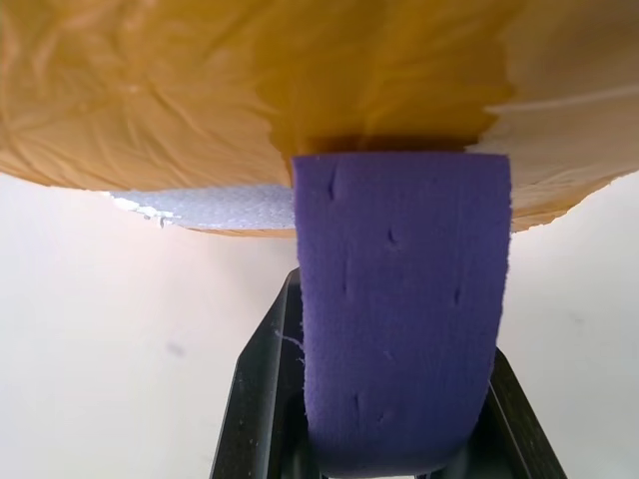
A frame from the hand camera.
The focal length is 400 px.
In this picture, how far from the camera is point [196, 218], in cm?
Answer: 9.4 centimetres
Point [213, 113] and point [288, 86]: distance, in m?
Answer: 0.012 metres
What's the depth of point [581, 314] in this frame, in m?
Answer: 0.160 metres
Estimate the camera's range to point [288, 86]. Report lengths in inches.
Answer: 1.8 inches
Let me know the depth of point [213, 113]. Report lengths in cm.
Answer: 5.2 centimetres
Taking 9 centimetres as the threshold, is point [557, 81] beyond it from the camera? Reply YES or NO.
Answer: NO
